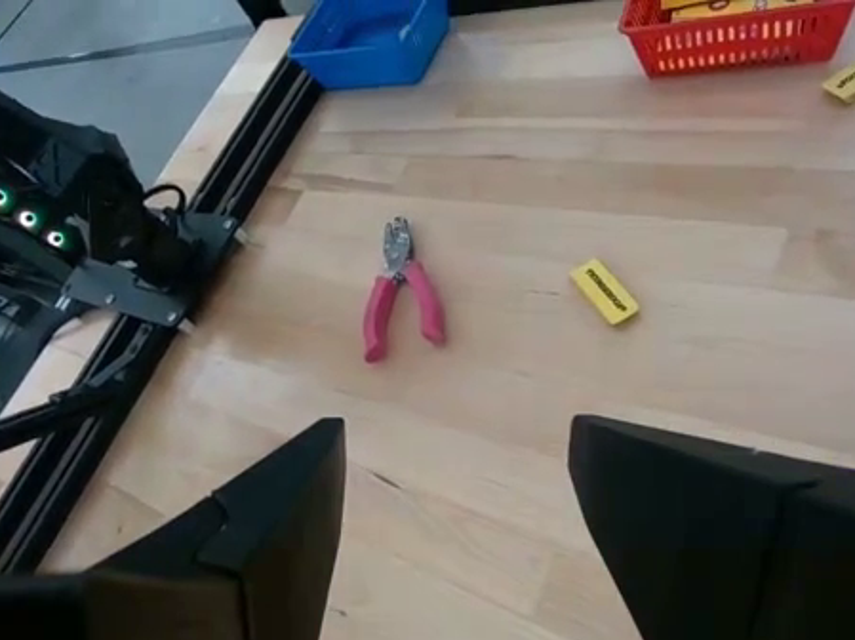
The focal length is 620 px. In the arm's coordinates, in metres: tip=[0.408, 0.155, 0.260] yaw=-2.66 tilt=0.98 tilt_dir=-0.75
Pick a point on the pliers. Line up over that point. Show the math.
Pliers: at (402, 267)
Spot straight below the gripper: (666, 617)
Gap right in the picture ≈ -0.147 m
Gap up in the picture ≈ 0.267 m
Picture right, in the arm's axes = (cos(yaw), sin(yaw)) = (cos(-2.66), sin(-2.66)) = (-0.886, -0.463)
Picture up, in the arm's axes = (-sin(yaw), cos(yaw)) = (0.463, -0.886)
Move = gap right × picture right + gap up × picture up = -0.147 × (-0.886, -0.463) + 0.267 × (0.463, -0.886) = (0.254, -0.169) m
Goal = tip + move = (0.408, 0.155) + (0.254, -0.169) = (0.662, -0.014) m
Distance to move = √(0.254² + (-0.169)²) = 0.305 m
Lined up before the move (within 0.02 m)? 0.305 ≥ 0.02, so no
